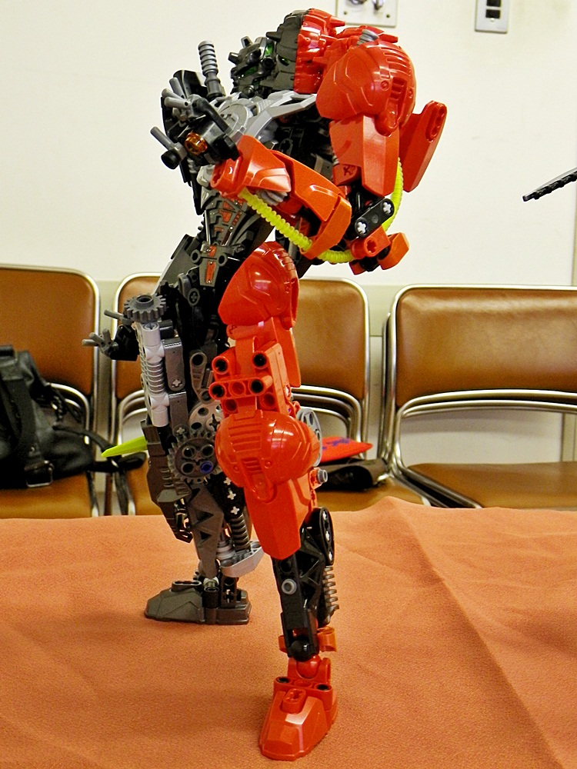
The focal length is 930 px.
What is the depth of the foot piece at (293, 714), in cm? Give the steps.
Edge pixels: (317, 655), (289, 761)
Real size ≈ 4.2 cm
Size in the image = √((317 − 289)² + (761 − 655)²) = 110 px
Distance = focal length × real size / size in the image = 930 × 4.2 / 110 = 35.5 cm
